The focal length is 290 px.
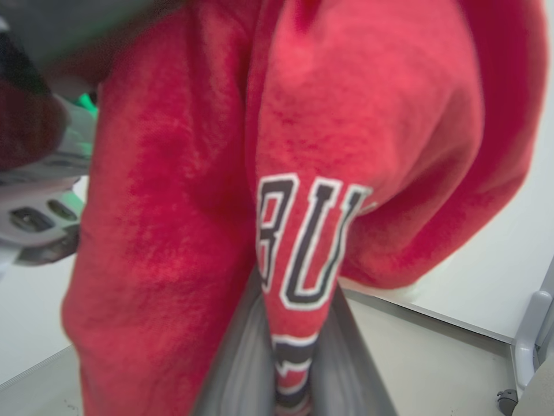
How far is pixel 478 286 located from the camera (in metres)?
0.73

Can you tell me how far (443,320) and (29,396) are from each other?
3.339ft

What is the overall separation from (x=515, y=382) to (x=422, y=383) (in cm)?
20.8

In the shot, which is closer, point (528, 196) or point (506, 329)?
point (528, 196)

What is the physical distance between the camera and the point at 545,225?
2.023ft

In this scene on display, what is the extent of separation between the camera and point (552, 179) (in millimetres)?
590

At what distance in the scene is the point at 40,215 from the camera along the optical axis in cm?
7.2

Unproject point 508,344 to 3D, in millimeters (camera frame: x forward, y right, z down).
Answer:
(773, 660, 389)

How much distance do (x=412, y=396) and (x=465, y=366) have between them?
198 mm

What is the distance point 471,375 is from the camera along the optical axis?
2.268ft

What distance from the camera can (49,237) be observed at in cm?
7.1

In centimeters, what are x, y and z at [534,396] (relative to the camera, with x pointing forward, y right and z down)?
(42.0, 41.0, 30.0)

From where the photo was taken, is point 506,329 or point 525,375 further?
point 506,329

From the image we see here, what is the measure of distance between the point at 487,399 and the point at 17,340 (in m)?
1.04

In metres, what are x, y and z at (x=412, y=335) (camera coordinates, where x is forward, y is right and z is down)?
(0.819, 0.398, 0.375)

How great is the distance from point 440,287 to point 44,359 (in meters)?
1.00

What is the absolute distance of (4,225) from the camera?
0.06 meters

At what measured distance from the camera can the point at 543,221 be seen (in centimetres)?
61.7

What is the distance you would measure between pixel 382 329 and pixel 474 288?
280 mm

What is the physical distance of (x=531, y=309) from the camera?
661 millimetres
